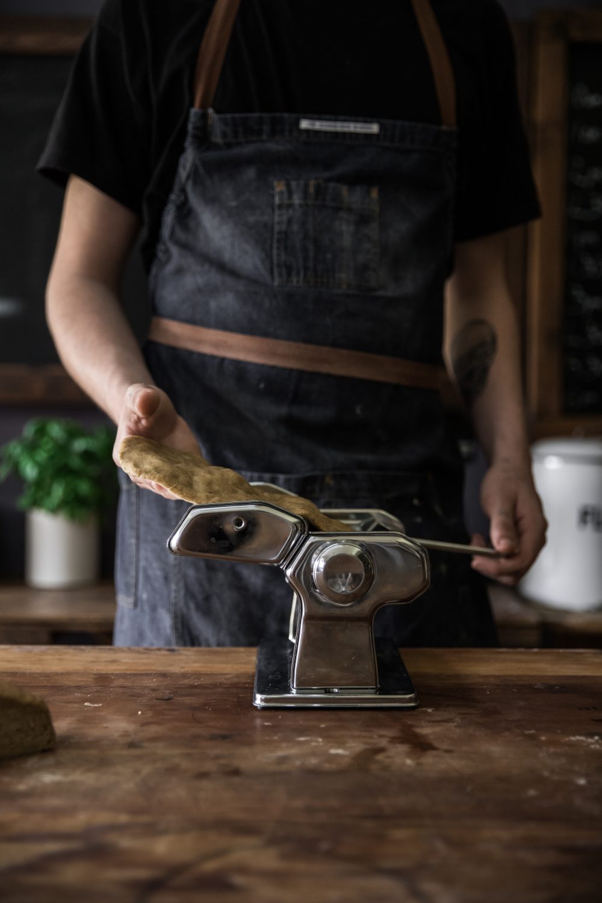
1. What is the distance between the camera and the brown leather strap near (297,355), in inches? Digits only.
51.8
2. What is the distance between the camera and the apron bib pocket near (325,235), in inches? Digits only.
52.4
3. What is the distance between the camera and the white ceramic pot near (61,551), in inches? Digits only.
81.9
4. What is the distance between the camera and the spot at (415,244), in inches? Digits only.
54.0
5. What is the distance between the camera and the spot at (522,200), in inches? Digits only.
58.0
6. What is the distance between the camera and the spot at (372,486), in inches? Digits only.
51.6
